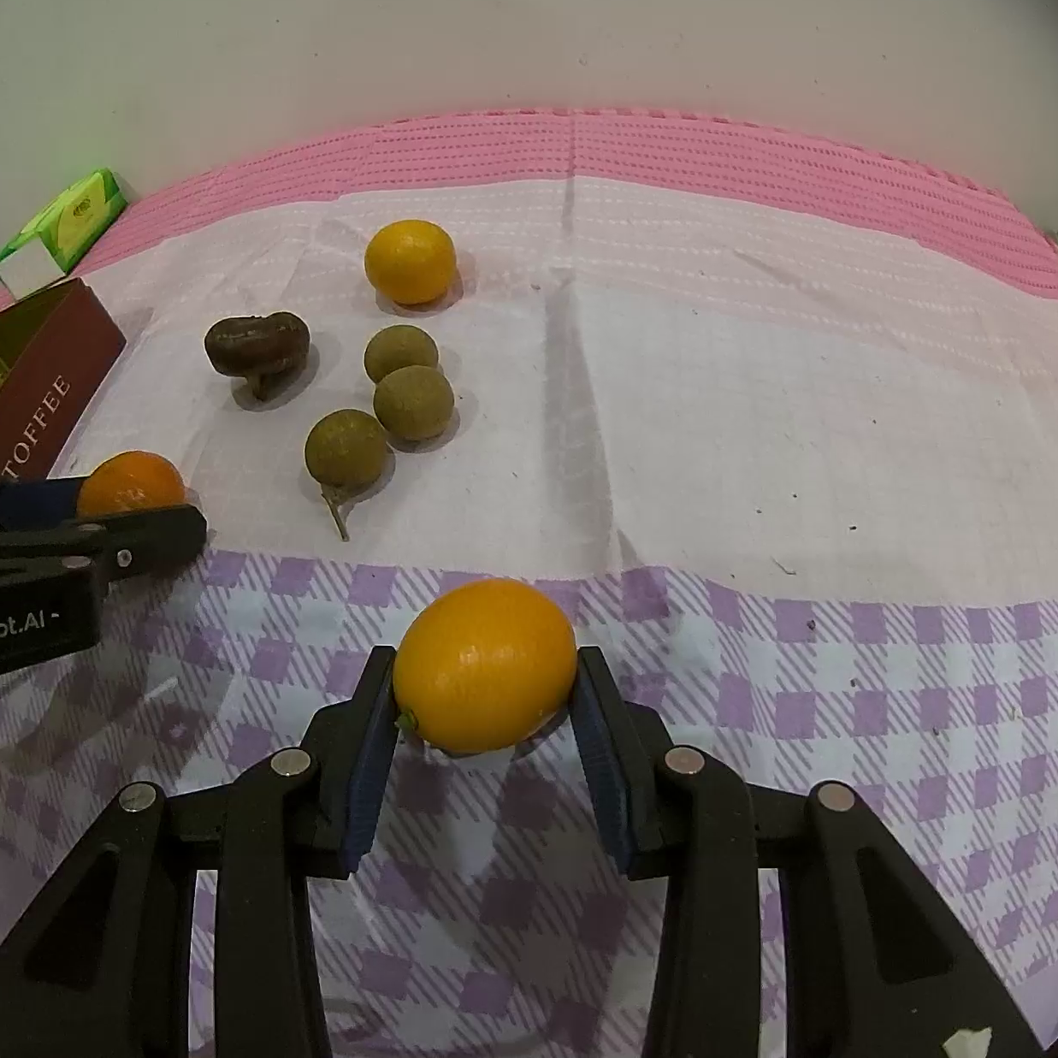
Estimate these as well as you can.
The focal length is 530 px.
Input: will need to grip the orange seen at (485, 665), how wide is it
Give it in mm.
Output: approximately 39 millimeters
Input: Where along the depth axis is the lilac checked cloth seen at (898, 585), counting from the camera? Give it in mm.
Output: approximately 125 millimeters
